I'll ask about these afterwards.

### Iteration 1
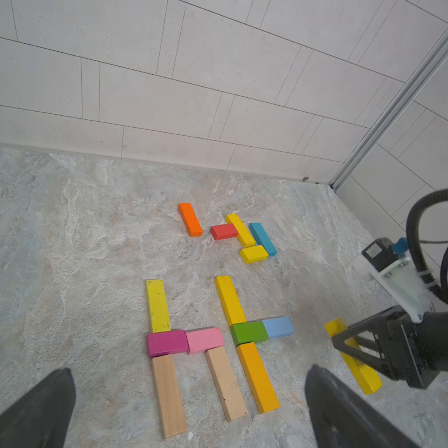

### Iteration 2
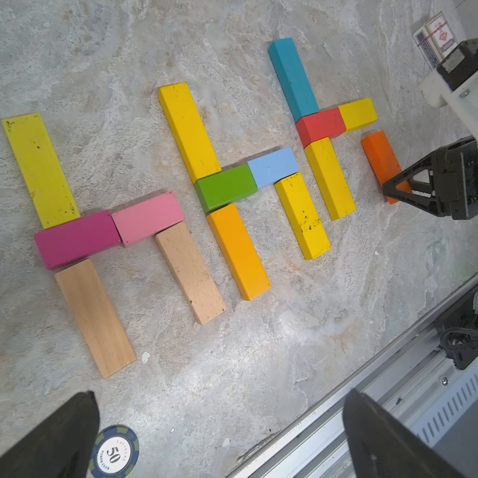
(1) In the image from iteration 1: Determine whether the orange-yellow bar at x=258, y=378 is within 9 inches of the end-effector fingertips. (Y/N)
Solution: N
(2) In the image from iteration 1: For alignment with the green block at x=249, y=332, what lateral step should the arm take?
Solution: 3.8 inches to the right
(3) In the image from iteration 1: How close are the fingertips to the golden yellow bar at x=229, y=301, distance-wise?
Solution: roughly 14.2 inches
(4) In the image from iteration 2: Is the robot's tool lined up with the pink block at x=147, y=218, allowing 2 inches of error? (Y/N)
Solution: N
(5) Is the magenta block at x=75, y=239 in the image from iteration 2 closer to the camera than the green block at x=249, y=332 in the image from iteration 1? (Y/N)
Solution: Y
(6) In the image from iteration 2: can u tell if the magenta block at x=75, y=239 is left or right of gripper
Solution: left
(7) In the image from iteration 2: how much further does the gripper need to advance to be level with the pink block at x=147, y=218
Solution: roughly 6.7 inches
